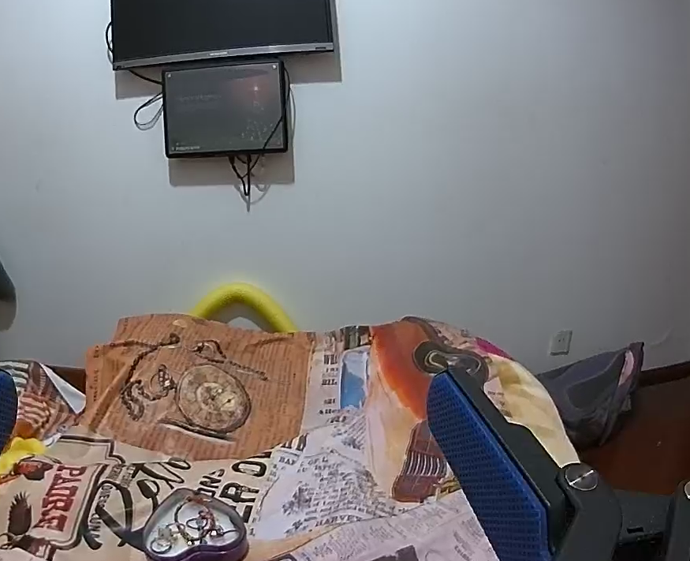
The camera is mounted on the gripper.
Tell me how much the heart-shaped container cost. I can't tell its price from the photo.
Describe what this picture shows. A gripper with blue pads reaches over a bed-like surface covered in printed fabric, with a heart-shaped container of jewelry on it and two dark screens mounted on the pale wall behind.
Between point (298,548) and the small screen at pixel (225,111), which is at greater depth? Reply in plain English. Probably the small screen at pixel (225,111).
